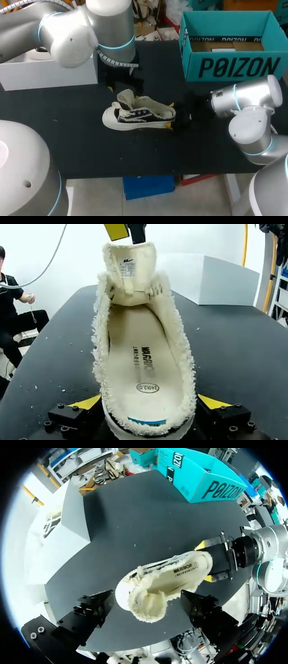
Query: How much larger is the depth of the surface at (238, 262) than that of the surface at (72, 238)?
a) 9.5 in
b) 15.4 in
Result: a) 9.5 in
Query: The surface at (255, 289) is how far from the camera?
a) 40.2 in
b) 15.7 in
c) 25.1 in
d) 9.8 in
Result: b) 15.7 in
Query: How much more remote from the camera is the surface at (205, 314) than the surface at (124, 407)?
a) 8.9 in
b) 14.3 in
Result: a) 8.9 in
